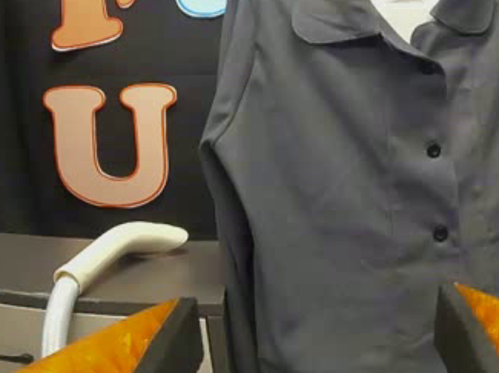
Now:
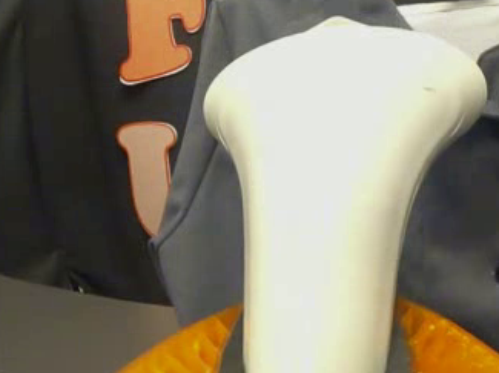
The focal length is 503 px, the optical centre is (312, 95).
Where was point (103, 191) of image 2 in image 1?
[17, 153]
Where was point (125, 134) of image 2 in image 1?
[51, 97]
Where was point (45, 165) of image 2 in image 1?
out of view
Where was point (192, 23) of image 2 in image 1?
out of view
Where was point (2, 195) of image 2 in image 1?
out of view
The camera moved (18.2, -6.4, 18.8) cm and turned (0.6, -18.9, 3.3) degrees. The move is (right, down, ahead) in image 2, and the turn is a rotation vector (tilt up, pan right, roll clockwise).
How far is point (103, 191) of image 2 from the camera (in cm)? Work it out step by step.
In image 1: (17, 153)
Lens distortion: too large to triangulate
Depth by eye ≈ 112.2 cm
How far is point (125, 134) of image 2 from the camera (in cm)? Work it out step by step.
In image 1: (51, 97)
Lens distortion: too large to triangulate
Depth by eye ≈ 109.1 cm
